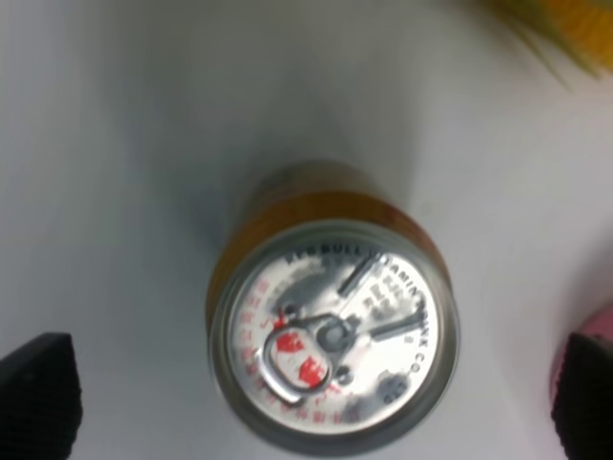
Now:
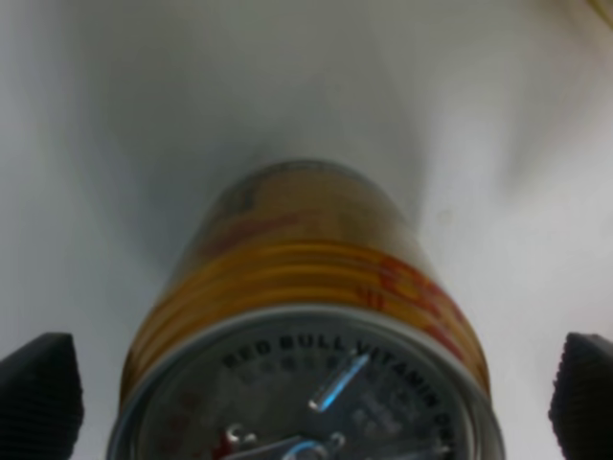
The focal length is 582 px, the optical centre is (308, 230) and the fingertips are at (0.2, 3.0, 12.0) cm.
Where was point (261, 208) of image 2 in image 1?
[298, 180]
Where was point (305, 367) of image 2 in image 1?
[336, 265]
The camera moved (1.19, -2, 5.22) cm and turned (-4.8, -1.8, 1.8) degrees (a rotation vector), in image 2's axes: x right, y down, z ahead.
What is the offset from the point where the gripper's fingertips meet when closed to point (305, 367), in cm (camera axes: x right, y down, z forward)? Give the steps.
In image 1: (336, 265)
Lens distortion: small
Corrected for the turn = (336, 265) rotated by (4.8, 1.8, -1.8) degrees = (355, 215)
Parallax in y = 215 − 367 = -152 px
Pixels from centre = 215 − 230 = -15 px
Depth = (focal length × move down − pixels from centre × move ahead) ÷ parallax = (582 × (-2) − (-15) × 5.22) ÷ (-152) = (-1164 − (-78.3)) ÷ (-152) = -1085.7 ÷ (-152) = 7.1 cm
Right of the camera = (x − centre x) × depth ÷ focal length = (305 − 308) × 7.1 ÷ 582 = 0.0 cm
Down from the camera = (y − centre y) × depth ÷ focal length = (367 − 230) × 7.1 ÷ 582 = 1.7 cm
From the fingertips = (right, down, depth) − fingertips = (0.0, 1.7, 7.1) − (0.2, 3.0, 12.0) = (-0.2, -1.3, -4.9) cm
If I closed now, would that point be between the fingertips? no
